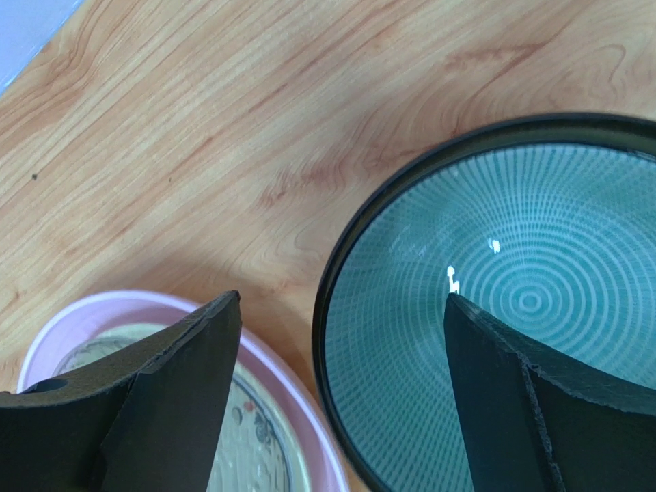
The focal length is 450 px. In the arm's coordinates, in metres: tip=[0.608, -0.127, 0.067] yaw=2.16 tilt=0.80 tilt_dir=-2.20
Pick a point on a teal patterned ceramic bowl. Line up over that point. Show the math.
Teal patterned ceramic bowl: pixel (588, 219)
Where the gripper would land: (342, 306)
Offset right in the picture ~ 0.072 m
Offset up in the picture ~ 0.031 m
Picture right, in the arm's axes = (cos(yaw), sin(yaw)) = (cos(2.16), sin(2.16)) = (-0.556, 0.831)
Picture up, in the arm's axes = (-sin(yaw), cos(yaw)) = (-0.831, -0.556)
Move = offset right * picture right + offset up * picture up = 0.072 * (-0.556, 0.831) + 0.031 * (-0.831, -0.556) = (-0.066, 0.043) m
Target = tip + move = (0.608, -0.127) + (-0.066, 0.043) = (0.542, -0.084) m
Length of the move = sqrt((-0.066)**2 + 0.043**2) = 0.079 m
Already lined up (within 0.02 m)? 0.079 >= 0.02, so no
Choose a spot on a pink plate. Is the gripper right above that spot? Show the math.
Pink plate: pixel (115, 308)
Where the gripper would land: (342, 306)
Offset right in the picture ~ -0.121 m
Offset up in the picture ~ -0.017 m
Picture right, in the arm's axes = (cos(yaw), sin(yaw)) = (cos(2.16), sin(2.16)) = (-0.556, 0.831)
Picture up, in the arm's axes = (-sin(yaw), cos(yaw)) = (-0.831, -0.556)
Move = offset right * picture right + offset up * picture up = -0.121 * (-0.556, 0.831) + (-0.017) * (-0.831, -0.556) = (0.081, -0.091) m
Target = tip + move = (0.608, -0.127) + (0.081, -0.091) = (0.689, -0.218) m
Length of the move = sqrt(0.081**2 + (-0.091)**2) = 0.122 m
Lined up (within 0.02 m)? 0.122 >= 0.02, so no
